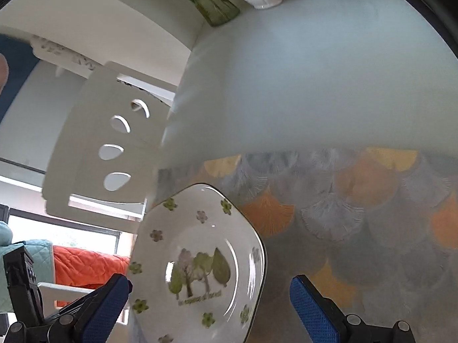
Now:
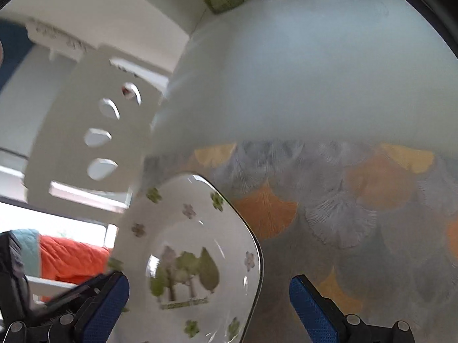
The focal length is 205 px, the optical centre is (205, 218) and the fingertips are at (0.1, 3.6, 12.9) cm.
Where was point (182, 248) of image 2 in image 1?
[197, 249]
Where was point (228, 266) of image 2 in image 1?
[238, 262]
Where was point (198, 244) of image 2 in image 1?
[211, 244]
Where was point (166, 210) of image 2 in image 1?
[181, 216]
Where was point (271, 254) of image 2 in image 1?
[274, 249]
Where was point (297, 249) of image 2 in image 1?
[296, 244]
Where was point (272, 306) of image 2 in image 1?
[277, 294]
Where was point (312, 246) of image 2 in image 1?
[308, 241]
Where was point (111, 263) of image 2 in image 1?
[133, 266]
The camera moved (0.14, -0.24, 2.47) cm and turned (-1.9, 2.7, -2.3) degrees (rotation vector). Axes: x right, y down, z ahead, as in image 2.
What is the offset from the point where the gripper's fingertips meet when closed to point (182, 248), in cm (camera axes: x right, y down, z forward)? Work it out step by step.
In image 1: (197, 249)
Lens distortion: small
With the camera's turn undone = (197, 249) rotated by (1.9, -2.7, 2.3) degrees = (186, 242)
Parallax in y = 242 − 248 = -6 px, too small to triangulate
Depth by eye ≈ 17.2 cm
Right of the camera = (x − centre x) × depth ÷ focal length = (182 − 205) × 17.2 ÷ 205 = -1.9 cm
Down from the camera = (y − centre y) × depth ÷ focal length = (248 − 218) × 17.2 ÷ 205 = 2.5 cm
From the fingertips = (right, down, depth) − fingertips = (-1.9, 2.5, 17.2) − (0.1, 3.6, 12.9) = (-2.0, -1.1, 4.3) cm
Would closing now pinch that exact spot? no
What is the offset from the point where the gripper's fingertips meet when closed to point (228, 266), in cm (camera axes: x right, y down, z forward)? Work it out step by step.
In image 1: (238, 262)
Lens distortion: small
With the camera's turn undone = (238, 262) rotated by (1.9, -2.7, 2.3) degrees = (226, 256)
Parallax in y = 256 − 266 = -10 px
Pixels from centre = 256 − 218 = 38 px
Depth = (focal length × move down − pixels from centre × move ahead) ÷ parallax = (205 × (-0.24) − 38 × 2.47) ÷ (-10) = (-49.2 − 93.86) ÷ (-10) = -143.06 ÷ (-10) = 14.3 cm
Right of the camera = (x − centre x) × depth ÷ focal length = (228 − 205) × 14.3 ÷ 205 = 1.6 cm
Down from the camera = (y − centre y) × depth ÷ focal length = (266 − 218) × 14.3 ÷ 205 = 3.3 cm
From the fingertips = (right, down, depth) − fingertips = (1.6, 3.3, 14.3) − (0.1, 3.6, 12.9) = (1.5, -0.3, 1.4) cm
Would closing now pinch that exact spot? maybe
